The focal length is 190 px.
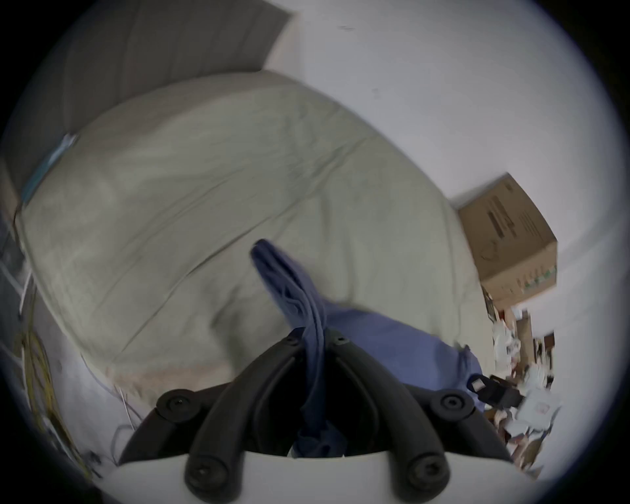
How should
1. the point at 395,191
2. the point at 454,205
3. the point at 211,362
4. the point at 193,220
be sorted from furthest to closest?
the point at 454,205, the point at 395,191, the point at 193,220, the point at 211,362

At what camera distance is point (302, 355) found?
8.2cm

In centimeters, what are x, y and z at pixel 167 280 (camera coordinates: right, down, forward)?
(-14.5, 2.7, 14.5)

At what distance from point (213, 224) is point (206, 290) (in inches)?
3.12

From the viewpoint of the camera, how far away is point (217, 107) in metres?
0.298

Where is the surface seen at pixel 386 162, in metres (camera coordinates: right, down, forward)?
(0.257, -0.325, 0.594)

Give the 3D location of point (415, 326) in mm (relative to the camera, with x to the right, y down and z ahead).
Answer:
(184, 135, 294)

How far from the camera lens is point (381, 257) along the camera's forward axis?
12.67 inches

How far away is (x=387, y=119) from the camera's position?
2.510 ft

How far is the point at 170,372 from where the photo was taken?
0.360ft

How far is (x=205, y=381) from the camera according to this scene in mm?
123

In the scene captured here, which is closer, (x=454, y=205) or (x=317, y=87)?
(x=317, y=87)

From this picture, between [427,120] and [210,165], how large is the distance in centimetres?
103.4

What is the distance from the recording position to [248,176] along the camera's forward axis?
25.4 cm

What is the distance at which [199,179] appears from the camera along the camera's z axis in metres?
0.210

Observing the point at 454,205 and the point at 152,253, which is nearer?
the point at 152,253

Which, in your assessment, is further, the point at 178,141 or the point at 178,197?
the point at 178,141

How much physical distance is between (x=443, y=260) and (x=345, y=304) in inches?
16.83

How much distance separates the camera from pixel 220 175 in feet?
0.753

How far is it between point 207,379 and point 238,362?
0.118ft

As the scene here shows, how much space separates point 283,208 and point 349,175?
218mm

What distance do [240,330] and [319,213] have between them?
0.674 feet

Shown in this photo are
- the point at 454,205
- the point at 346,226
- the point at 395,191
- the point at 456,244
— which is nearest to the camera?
the point at 346,226
